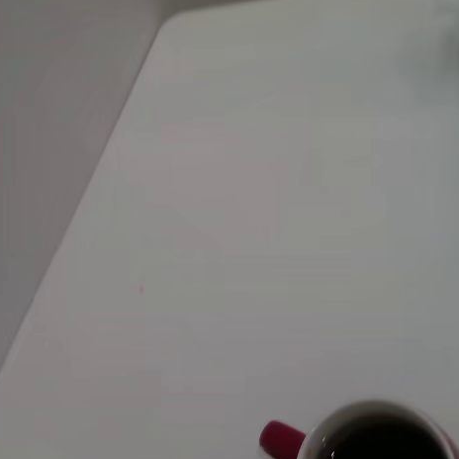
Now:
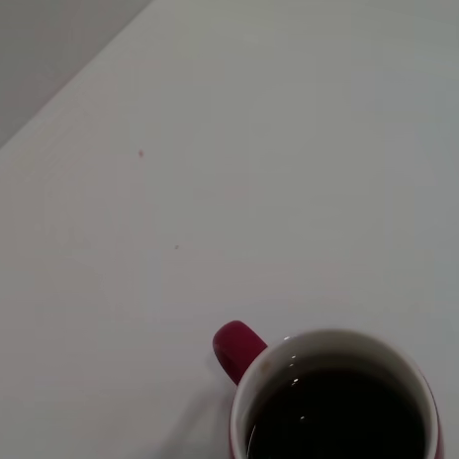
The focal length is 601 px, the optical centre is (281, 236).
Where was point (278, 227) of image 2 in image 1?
[278, 316]
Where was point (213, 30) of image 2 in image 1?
[165, 159]
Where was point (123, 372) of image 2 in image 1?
out of view
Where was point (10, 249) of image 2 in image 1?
[63, 413]
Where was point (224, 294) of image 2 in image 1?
[253, 391]
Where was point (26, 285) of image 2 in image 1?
[87, 440]
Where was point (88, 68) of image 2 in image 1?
[72, 229]
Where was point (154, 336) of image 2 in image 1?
[209, 448]
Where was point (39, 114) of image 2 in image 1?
[44, 284]
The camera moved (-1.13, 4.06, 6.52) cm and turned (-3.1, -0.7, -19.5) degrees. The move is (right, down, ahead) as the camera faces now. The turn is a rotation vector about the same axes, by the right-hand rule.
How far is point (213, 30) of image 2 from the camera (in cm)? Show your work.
Match in image 1: (165, 159)
Lens distortion: small
With the camera's turn undone = (165, 159) rotated by (3.1, 0.7, 19.5) degrees = (209, 93)
Shift in y = 93 − 30 = 63 px
Pixels from centre = 93 − 236 = -143 px
Depth = (focal length × move down − pixels from centre × move ahead) ÷ shift = (601 × 4.06 − (-143) × 6.52) ÷ 63 = (2440.06 − (-932.36)) ÷ 63 = 3372.42 ÷ 63 = 53.5 cm
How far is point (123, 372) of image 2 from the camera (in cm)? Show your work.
Match in image 1: out of view, so can't triangulate
Estimated depth ≈ 34.9 cm
